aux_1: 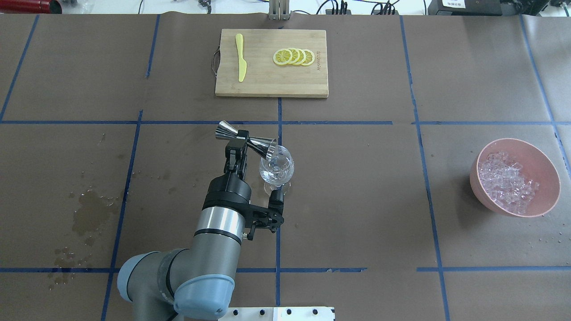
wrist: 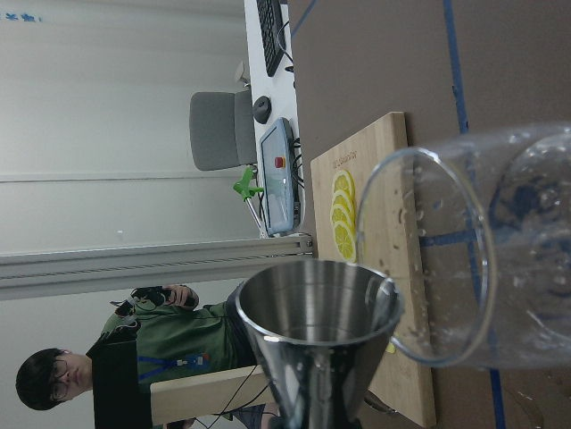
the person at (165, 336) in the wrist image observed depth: 1.630 m.
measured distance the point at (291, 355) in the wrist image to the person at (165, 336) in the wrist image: 1.625 m.
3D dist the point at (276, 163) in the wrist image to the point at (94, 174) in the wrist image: 1.761 m.
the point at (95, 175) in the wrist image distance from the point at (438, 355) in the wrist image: 2.593 m.
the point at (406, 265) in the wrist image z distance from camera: 0.225 m.
